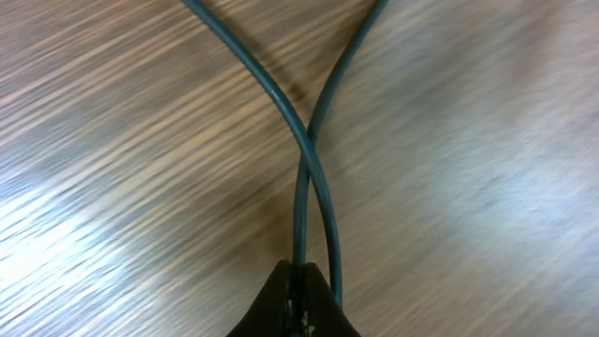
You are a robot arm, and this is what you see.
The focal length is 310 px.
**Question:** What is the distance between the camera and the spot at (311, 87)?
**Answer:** 10.8 centimeters

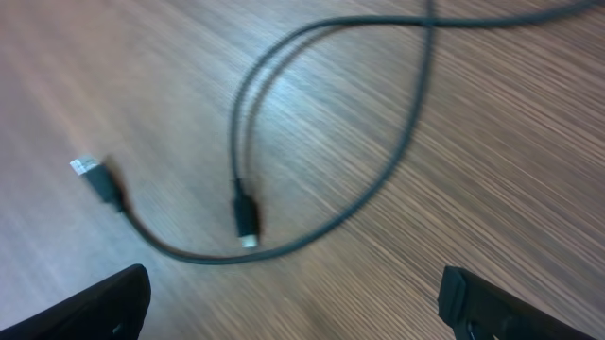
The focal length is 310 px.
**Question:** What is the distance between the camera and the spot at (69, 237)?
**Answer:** 22.1 centimeters

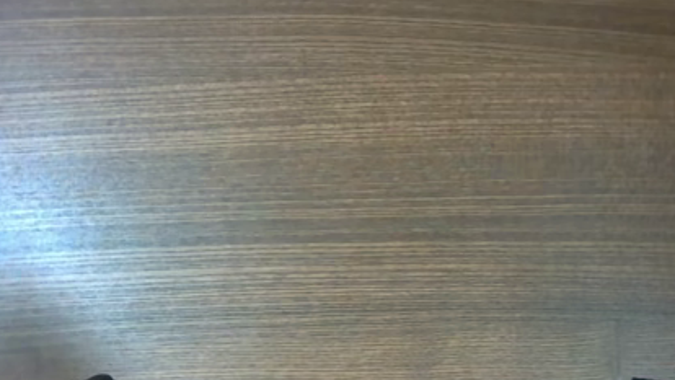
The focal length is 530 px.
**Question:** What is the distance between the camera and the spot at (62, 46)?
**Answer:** 31.8 centimeters

